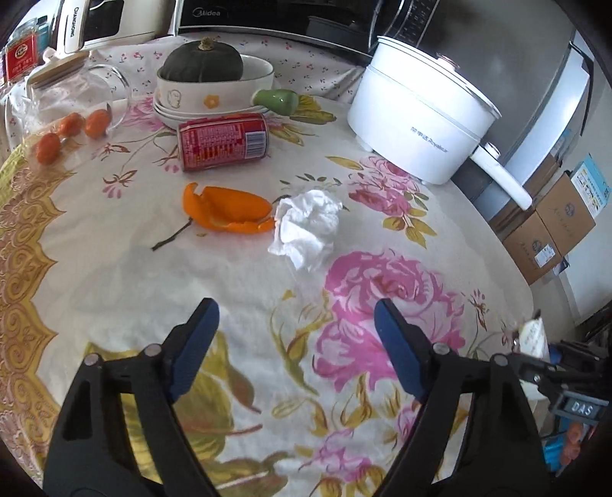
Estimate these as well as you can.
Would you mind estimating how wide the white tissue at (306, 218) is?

Approximately 4.3 cm.

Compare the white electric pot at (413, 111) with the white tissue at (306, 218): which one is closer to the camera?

The closer one is the white tissue.

